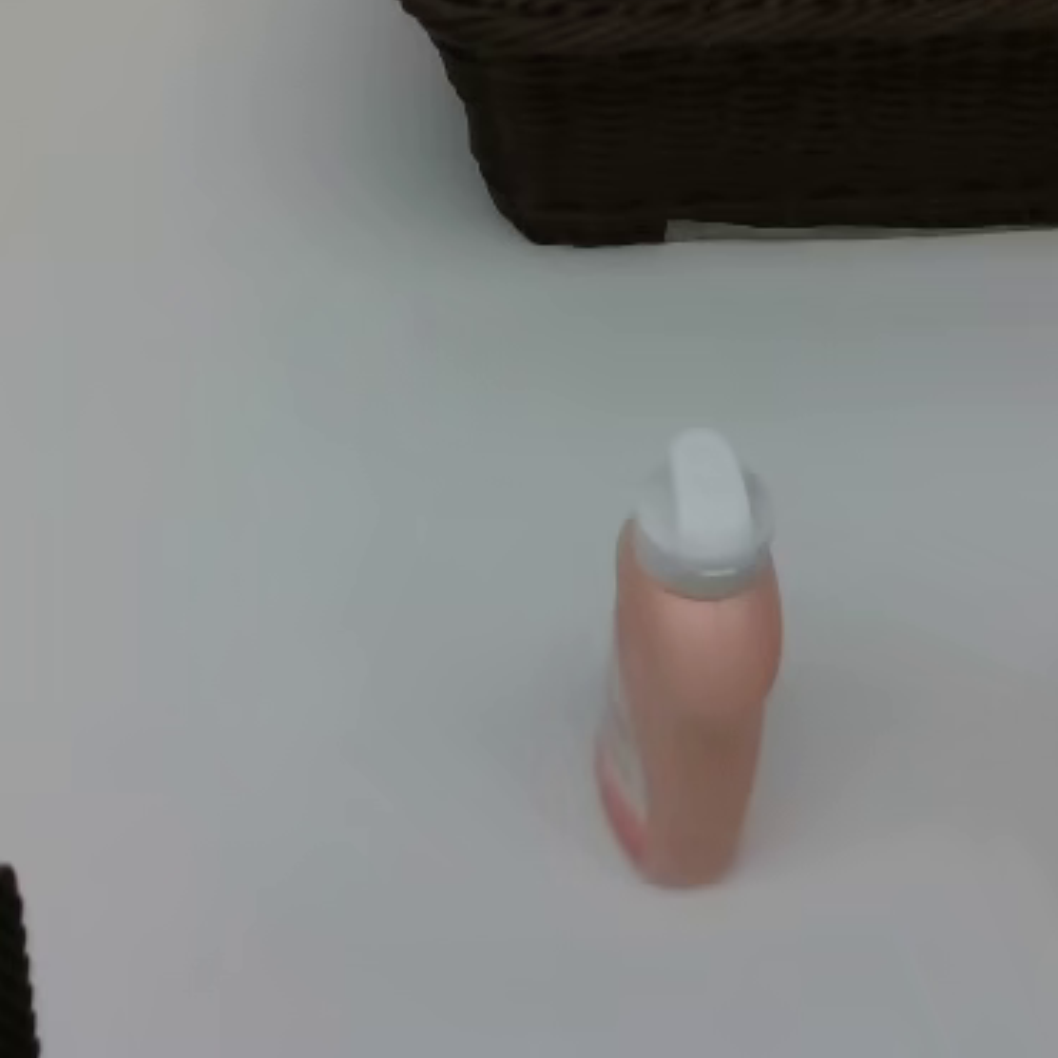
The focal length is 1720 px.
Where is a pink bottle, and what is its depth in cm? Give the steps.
Location: (694, 671)
Edge pixels: (618, 651), (777, 667)
Size in the image = sqrt((777 - 618)^2 + (667 - 651)^2) = 160 px
Actual size ≈ 3.3 cm
Distance from the camera = focal length * actual size / size in the image = 1720 * 3.3 / 160 = 35.5 cm
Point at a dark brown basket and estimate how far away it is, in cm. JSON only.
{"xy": [708, 4], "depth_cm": 45.1}
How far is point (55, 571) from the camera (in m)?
0.455
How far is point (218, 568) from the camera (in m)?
0.457
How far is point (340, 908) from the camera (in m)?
0.398
